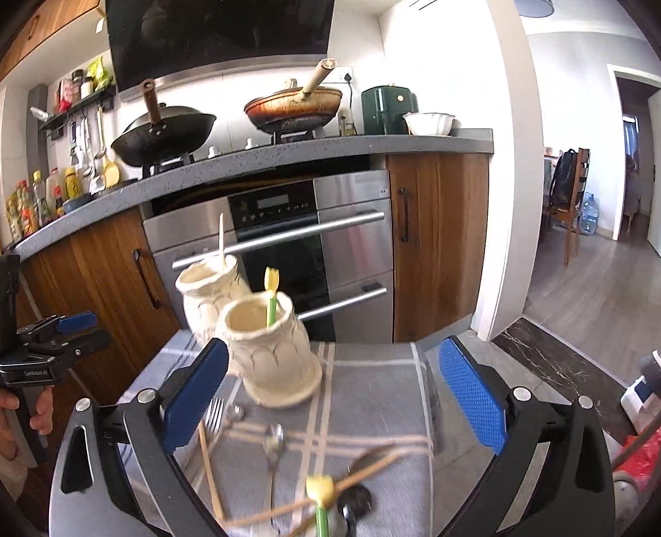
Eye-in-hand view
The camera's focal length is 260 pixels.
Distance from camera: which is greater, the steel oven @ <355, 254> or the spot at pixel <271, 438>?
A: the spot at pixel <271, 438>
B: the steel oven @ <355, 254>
B
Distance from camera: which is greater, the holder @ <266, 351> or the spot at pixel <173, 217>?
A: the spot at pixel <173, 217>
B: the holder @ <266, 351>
A
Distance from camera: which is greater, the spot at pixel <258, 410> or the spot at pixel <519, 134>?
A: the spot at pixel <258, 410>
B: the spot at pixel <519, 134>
B
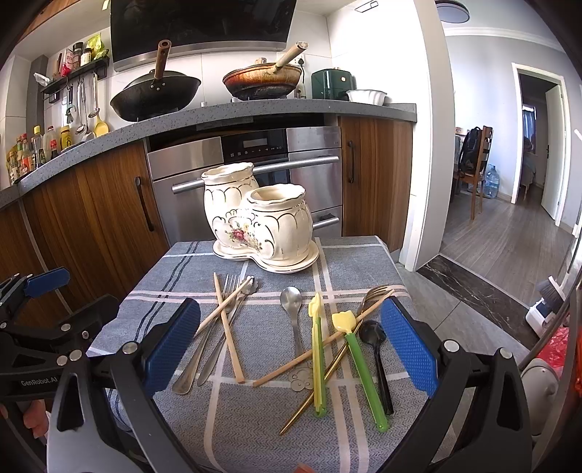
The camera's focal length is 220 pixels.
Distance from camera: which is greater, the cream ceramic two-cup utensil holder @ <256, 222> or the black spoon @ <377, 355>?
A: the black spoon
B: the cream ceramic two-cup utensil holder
B
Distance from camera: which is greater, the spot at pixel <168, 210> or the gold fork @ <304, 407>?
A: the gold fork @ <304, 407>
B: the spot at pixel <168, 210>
B
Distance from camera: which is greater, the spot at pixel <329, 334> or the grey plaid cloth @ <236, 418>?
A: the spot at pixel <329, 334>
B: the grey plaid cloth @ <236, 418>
A
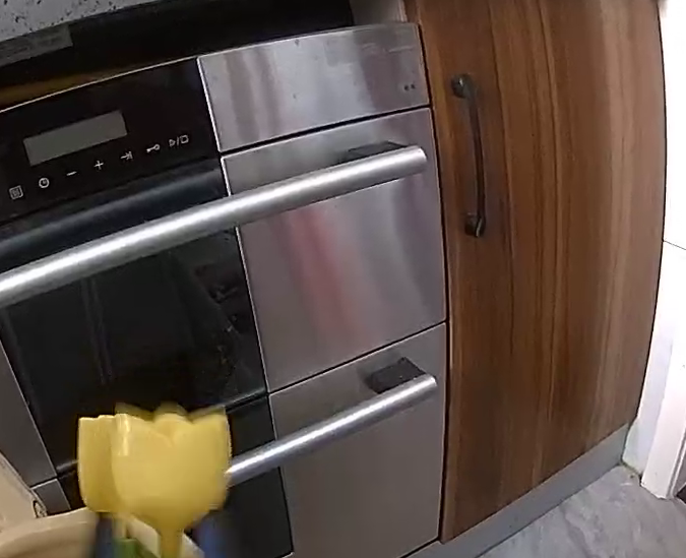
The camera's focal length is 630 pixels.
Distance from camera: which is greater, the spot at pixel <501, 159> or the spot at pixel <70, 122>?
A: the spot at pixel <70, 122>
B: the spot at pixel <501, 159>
B
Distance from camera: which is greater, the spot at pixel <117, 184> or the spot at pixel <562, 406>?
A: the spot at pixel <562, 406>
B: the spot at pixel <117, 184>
A
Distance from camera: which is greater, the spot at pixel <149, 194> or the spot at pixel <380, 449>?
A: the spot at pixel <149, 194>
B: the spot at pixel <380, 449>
B
